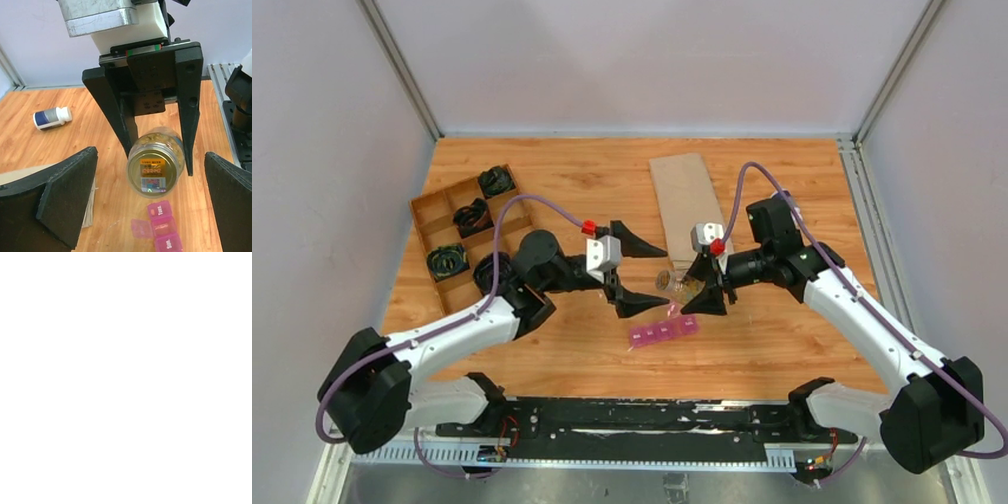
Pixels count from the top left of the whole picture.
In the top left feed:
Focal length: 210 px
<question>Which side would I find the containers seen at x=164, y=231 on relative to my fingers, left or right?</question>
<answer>My answer: right.</answer>
